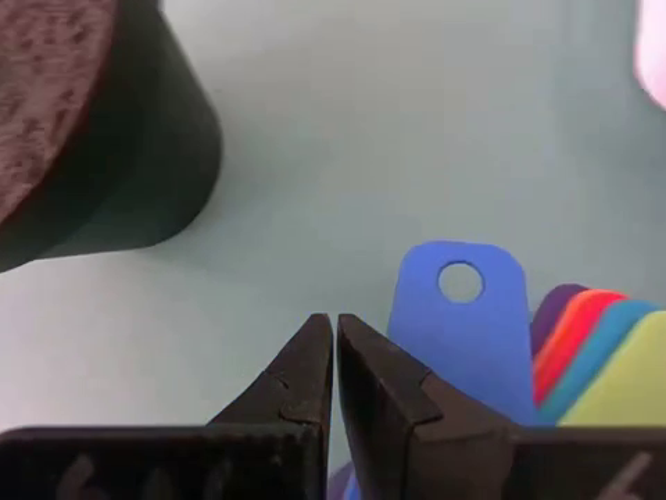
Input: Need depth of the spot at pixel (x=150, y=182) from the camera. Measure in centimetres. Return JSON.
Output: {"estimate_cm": 12.4}
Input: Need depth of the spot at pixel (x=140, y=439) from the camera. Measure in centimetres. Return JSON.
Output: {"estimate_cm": 3.4}
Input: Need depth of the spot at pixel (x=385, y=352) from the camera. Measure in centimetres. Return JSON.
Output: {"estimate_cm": 8.3}
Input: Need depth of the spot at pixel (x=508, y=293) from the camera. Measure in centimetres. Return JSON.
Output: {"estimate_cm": 11.1}
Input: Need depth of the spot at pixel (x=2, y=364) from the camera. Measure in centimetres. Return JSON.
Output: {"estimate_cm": 19.0}
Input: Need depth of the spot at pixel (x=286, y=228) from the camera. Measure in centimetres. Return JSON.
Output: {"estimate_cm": 17.4}
